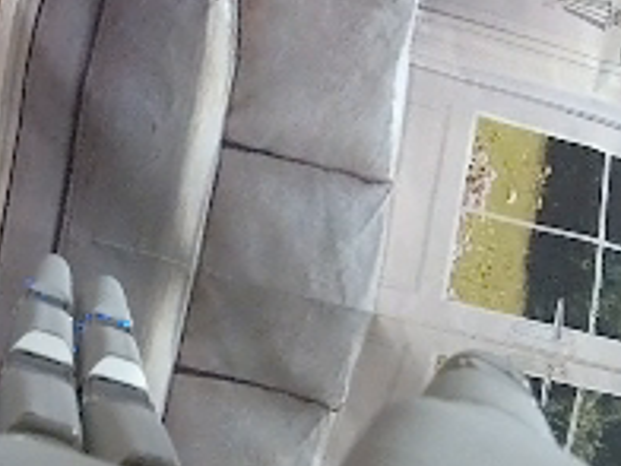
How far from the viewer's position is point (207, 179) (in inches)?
22.24

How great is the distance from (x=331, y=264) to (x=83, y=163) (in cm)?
21.5

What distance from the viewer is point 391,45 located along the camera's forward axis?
0.620 meters

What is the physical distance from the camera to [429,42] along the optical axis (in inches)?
24.91

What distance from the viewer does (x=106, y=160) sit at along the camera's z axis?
21.87 inches

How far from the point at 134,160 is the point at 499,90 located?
12.37 inches

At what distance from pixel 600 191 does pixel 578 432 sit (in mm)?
190

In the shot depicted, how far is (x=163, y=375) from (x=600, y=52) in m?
0.458

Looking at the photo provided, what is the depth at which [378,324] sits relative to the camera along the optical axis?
0.591 meters

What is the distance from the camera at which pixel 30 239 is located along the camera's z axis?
549 mm

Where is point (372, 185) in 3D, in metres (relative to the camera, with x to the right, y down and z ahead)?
(0.044, -0.035, 0.598)

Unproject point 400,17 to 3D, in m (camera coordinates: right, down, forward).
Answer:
(0.068, -0.165, 0.627)

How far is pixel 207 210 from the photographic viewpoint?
56.8 cm

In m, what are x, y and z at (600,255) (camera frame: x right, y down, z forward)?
(0.235, 0.020, 0.656)

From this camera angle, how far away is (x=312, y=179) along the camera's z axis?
1.916 ft

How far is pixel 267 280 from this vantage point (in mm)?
580
